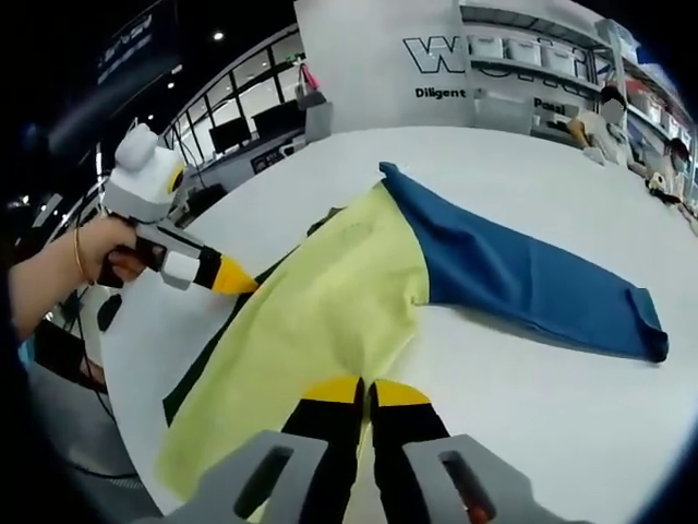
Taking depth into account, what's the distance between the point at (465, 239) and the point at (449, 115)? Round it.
247cm.
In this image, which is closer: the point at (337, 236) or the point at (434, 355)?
The point at (434, 355).
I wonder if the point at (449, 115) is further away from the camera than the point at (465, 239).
Yes.
